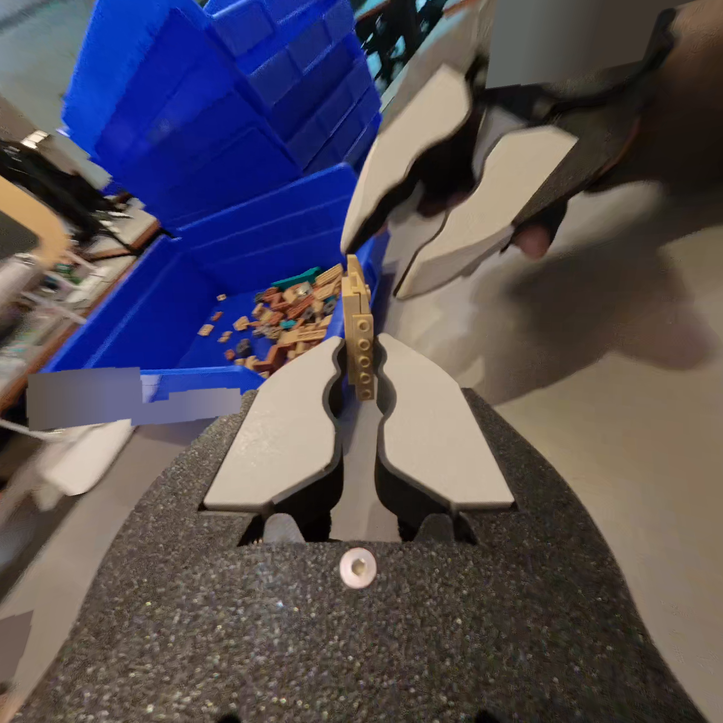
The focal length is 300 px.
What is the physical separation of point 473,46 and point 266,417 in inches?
7.08

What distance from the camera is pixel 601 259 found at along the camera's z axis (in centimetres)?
22.2

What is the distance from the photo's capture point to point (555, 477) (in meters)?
0.068

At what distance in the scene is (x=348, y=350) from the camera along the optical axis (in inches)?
5.02

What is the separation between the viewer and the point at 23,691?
0.744 feet

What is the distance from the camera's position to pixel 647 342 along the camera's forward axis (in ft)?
0.585

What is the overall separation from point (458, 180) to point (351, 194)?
13.6 cm

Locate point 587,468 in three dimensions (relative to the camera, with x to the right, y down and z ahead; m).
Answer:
(0.117, 0.055, 0.157)

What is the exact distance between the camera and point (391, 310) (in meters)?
0.285

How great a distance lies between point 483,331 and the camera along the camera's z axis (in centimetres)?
23.0

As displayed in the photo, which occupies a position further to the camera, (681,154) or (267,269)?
(267,269)

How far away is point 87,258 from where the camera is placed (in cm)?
168.5

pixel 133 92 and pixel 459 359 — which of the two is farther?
pixel 133 92

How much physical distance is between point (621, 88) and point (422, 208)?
9.4 centimetres

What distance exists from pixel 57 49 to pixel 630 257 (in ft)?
26.056

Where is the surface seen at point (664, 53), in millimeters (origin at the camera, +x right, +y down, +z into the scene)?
(117, -119, 117)

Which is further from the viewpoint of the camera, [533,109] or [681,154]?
[681,154]

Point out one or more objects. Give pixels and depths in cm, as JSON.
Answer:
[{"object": "open blue bin", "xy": [156, 305], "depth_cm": 37.6}, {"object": "grey tabletop", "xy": [586, 430], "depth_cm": 16.6}]
